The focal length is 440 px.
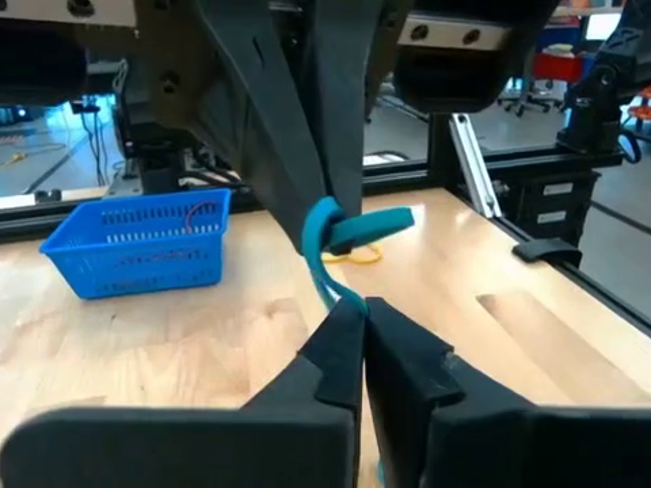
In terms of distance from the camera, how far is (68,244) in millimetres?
392

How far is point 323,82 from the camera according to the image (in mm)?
102

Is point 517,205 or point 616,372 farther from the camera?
point 517,205

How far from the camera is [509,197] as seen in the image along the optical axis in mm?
611

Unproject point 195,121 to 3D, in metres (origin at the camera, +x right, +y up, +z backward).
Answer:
(-0.040, 0.038, -0.135)

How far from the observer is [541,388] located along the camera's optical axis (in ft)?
0.887

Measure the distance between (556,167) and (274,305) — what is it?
0.464m

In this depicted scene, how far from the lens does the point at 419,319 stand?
0.340 meters

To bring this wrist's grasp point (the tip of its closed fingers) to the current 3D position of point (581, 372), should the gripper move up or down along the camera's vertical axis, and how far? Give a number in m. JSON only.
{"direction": "down", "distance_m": 0.062}

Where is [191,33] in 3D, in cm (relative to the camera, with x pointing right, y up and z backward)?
(-3.5, 5.6, -11.6)

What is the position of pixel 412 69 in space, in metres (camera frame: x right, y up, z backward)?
(0.034, 0.067, -0.170)

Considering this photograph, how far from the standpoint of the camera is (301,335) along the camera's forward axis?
1.080 ft

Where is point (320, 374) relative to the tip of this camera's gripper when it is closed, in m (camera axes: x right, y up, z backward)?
(-0.010, 0.000, 0.043)

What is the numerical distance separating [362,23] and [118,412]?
0.349 ft

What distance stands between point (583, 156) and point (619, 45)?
0.146 meters

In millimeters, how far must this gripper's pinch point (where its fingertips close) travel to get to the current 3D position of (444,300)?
268

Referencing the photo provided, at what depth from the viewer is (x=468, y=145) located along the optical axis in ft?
1.744

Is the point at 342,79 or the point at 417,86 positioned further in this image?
the point at 417,86

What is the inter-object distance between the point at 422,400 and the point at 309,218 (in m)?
0.043

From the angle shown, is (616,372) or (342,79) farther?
(616,372)

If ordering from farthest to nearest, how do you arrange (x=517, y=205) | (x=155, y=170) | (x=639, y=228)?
1. (x=639, y=228)
2. (x=517, y=205)
3. (x=155, y=170)

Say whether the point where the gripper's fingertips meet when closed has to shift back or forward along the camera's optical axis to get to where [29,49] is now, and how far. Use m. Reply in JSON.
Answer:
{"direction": "forward", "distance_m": 0.020}

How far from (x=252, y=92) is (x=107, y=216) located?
41.3 cm

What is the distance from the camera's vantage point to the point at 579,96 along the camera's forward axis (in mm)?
610

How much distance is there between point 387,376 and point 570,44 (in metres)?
4.832

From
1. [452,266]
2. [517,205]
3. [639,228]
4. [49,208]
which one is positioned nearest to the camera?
[452,266]

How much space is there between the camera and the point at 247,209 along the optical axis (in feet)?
1.811
